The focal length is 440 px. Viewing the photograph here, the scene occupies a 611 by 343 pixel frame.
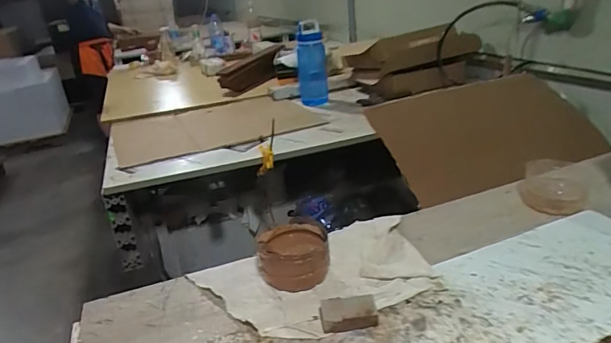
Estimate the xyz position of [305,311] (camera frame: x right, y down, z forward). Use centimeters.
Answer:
(-0.1, 18.8, 59.8)

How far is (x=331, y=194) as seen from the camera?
173.8cm

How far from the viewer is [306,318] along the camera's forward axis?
58.8 centimetres

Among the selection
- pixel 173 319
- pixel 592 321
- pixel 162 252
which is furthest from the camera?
pixel 162 252

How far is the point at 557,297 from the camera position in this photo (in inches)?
23.15

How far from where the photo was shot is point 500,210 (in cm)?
80.3

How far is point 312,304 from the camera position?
1.988 feet

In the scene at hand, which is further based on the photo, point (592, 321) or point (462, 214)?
point (462, 214)

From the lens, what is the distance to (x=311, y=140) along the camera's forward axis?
4.476 feet

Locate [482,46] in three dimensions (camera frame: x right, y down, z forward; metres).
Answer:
(0.665, -0.467, 1.662)

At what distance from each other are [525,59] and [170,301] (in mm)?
1309

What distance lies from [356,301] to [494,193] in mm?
443

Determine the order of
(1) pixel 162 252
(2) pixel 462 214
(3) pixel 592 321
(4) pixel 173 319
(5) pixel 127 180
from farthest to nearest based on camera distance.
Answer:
1. (1) pixel 162 252
2. (5) pixel 127 180
3. (2) pixel 462 214
4. (4) pixel 173 319
5. (3) pixel 592 321

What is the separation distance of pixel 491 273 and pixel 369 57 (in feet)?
3.952

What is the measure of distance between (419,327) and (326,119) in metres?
1.060

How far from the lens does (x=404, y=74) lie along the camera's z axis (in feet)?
5.414

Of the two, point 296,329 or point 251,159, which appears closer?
point 296,329

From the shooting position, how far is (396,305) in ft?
1.970

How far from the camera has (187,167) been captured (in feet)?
4.217

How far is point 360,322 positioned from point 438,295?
12.7 cm

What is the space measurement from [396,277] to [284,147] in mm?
743

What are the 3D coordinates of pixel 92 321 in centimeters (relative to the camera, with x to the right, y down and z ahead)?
(-30.4, 21.5, 63.4)

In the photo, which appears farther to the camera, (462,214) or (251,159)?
(251,159)
